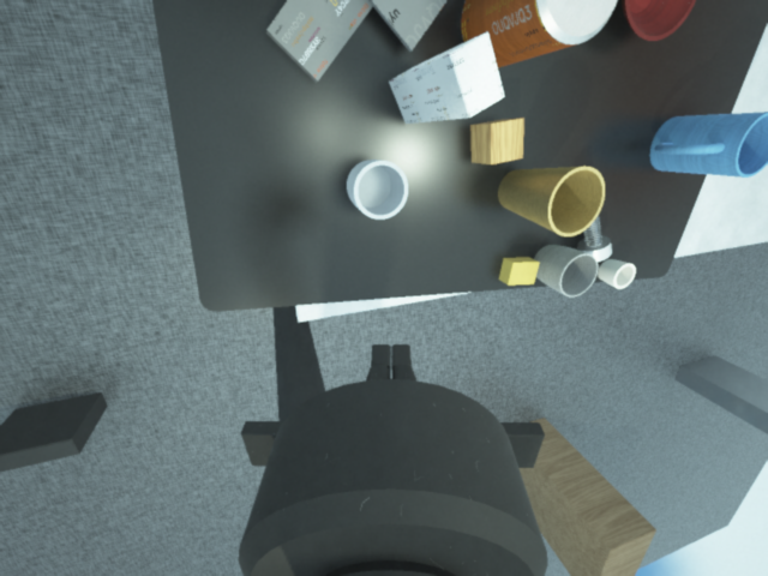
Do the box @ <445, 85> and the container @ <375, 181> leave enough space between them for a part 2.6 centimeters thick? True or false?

True

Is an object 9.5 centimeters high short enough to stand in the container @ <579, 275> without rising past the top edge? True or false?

False

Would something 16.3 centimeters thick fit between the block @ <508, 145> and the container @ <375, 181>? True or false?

False

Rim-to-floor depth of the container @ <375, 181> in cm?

3.7

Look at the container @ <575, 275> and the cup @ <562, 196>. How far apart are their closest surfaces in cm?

6.3

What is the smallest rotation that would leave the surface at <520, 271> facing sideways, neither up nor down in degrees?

90

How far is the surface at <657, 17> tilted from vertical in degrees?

47

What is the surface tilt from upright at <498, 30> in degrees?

0

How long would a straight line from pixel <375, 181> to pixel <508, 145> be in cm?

13.9

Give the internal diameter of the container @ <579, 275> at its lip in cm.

5.3

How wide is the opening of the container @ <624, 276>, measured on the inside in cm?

3.1

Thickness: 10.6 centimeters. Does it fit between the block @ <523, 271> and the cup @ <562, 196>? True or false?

False

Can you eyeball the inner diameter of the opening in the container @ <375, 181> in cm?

4.6

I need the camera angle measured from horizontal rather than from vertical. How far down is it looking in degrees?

61

